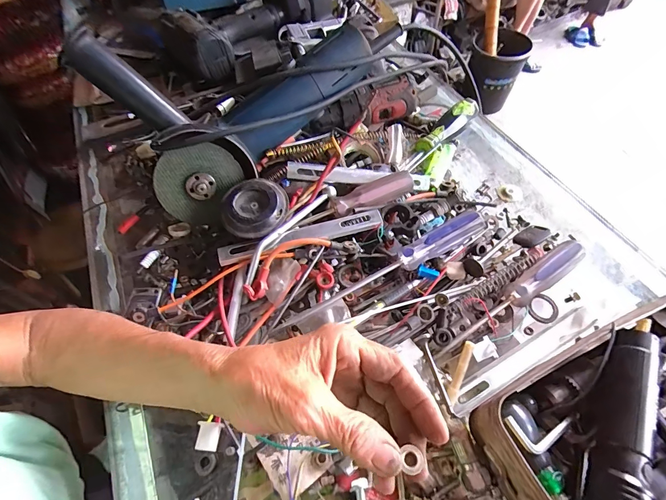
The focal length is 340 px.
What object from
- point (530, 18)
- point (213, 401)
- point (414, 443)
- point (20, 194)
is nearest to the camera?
point (414, 443)

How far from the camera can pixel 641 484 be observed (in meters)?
0.200

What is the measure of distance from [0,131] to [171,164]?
1479 mm

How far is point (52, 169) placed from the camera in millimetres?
1465

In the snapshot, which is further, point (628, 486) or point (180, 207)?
point (180, 207)

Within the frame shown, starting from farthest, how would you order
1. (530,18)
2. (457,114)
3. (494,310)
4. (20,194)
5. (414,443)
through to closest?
1. (530,18)
2. (20,194)
3. (457,114)
4. (494,310)
5. (414,443)

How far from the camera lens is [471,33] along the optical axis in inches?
87.30

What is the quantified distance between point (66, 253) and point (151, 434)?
1.213m

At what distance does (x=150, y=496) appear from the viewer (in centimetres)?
26.9

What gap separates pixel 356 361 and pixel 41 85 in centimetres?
166.3

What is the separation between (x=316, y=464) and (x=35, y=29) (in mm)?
1697

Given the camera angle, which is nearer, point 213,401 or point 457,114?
point 213,401

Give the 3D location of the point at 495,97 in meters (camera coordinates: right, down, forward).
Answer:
(0.921, -0.863, 1.930)

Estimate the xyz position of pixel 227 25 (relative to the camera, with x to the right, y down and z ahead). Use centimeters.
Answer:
(-16.6, -35.3, 53.7)

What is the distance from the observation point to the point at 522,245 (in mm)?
362

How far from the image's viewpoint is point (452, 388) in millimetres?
282

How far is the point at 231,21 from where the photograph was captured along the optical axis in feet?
1.777

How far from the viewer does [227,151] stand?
350 mm

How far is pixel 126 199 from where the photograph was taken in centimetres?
43.4

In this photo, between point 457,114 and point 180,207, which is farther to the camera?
point 457,114

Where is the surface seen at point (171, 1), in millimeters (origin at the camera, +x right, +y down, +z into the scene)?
(-302, -465, 638)

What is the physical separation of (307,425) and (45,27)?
1695mm

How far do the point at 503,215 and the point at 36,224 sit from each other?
4.840ft
